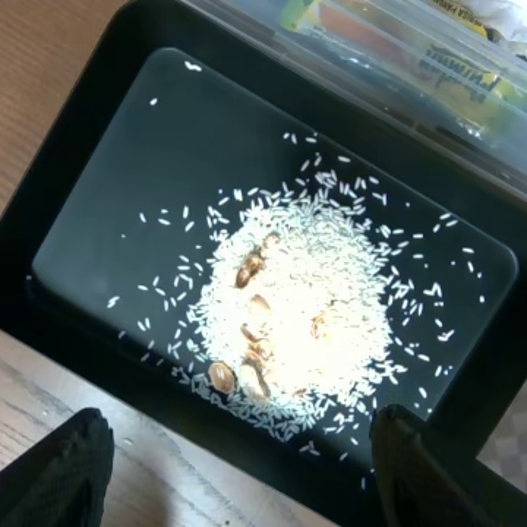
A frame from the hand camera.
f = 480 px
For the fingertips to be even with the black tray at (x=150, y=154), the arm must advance 20 cm.
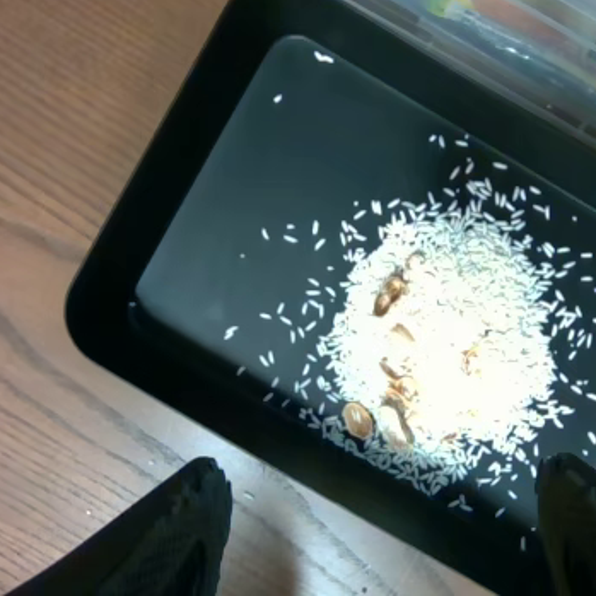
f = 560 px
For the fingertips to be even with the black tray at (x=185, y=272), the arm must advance 18 cm.
